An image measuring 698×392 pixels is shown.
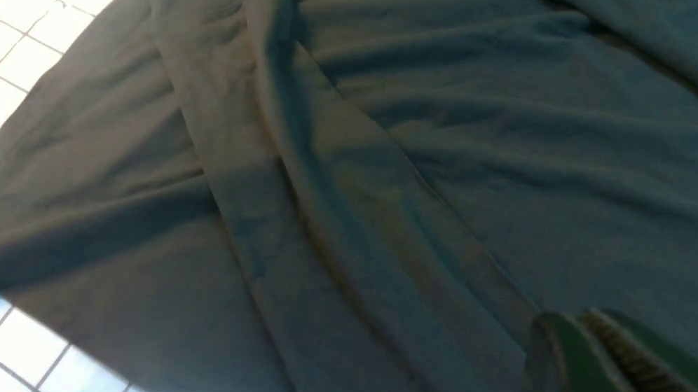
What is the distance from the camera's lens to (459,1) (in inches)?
18.56

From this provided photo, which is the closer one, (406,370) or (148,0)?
(406,370)

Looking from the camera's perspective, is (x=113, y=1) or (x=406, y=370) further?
(x=113, y=1)

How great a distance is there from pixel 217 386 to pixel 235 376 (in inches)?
0.46

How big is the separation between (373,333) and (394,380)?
3.0 centimetres

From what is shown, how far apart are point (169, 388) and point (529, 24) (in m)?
0.343

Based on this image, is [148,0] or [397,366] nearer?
[397,366]

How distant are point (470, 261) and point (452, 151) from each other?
0.251ft

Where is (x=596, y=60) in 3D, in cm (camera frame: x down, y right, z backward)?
(-9.5, 17.4, -44.9)

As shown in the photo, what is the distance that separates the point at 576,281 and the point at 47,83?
394 mm

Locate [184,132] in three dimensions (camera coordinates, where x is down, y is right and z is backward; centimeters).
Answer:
(-4.4, -11.5, -44.4)

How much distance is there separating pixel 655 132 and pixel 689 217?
61 mm

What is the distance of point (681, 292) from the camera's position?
0.382 metres

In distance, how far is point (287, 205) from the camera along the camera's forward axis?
420 mm

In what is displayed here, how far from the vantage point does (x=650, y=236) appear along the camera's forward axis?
0.397m

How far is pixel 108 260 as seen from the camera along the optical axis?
1.354 feet

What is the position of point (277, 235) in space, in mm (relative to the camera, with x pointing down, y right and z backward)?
(26, -46, -412)

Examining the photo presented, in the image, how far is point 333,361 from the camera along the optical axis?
379 millimetres

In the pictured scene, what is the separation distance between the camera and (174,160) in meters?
0.437

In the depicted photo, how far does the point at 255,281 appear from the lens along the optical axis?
401 mm

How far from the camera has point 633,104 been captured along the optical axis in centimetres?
43.3
